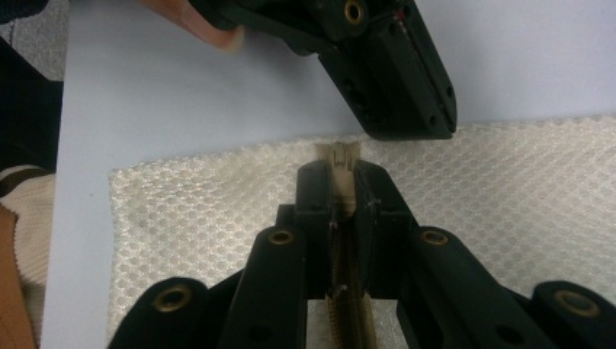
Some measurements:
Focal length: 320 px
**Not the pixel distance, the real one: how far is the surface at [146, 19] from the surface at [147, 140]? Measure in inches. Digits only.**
2.2

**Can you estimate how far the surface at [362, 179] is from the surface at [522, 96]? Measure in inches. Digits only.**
3.4

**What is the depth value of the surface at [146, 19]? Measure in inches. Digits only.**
5.5

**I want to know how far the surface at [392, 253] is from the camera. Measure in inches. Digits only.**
2.8

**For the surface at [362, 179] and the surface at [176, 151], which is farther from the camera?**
surface at [176, 151]

